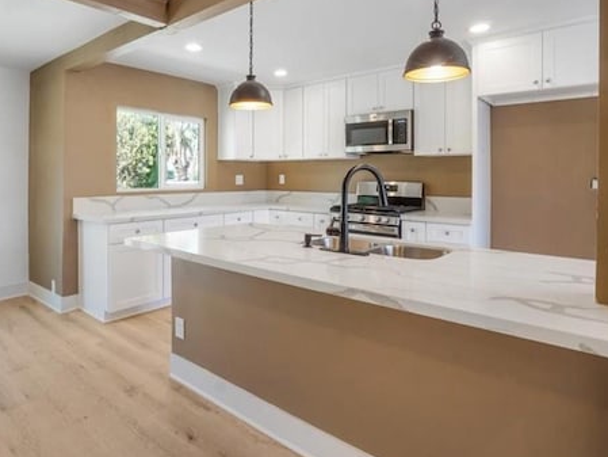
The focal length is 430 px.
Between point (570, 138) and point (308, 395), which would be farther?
point (570, 138)

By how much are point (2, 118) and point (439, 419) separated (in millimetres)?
4776

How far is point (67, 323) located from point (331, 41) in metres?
3.36

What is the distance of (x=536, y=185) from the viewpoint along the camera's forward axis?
3.91m

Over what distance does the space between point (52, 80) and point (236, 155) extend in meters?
2.12

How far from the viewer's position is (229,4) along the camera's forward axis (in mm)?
2348

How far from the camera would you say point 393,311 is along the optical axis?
1.75 metres

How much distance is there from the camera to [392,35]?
3506 millimetres

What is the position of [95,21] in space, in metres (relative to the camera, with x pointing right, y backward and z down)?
(-1.53, -3.02, -1.52)

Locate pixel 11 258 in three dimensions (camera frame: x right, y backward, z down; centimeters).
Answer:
(-313, -439, 32)

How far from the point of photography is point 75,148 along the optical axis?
13.1 ft

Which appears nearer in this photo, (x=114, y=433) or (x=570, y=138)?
(x=114, y=433)

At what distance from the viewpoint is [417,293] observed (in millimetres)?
1438

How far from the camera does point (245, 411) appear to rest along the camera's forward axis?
2308 mm

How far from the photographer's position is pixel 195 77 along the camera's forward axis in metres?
4.93

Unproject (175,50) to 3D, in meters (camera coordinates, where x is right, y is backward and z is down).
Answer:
(-1.18, -3.82, -1.62)

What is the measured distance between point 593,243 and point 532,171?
2.42 feet

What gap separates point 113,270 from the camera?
12.3 feet

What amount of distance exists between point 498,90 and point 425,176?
1.27m

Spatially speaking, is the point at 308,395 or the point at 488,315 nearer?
the point at 488,315

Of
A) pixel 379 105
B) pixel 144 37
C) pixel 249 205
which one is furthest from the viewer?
pixel 249 205

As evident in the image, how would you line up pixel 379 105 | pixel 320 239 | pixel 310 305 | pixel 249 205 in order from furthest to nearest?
1. pixel 249 205
2. pixel 379 105
3. pixel 320 239
4. pixel 310 305

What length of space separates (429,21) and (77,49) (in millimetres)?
2923
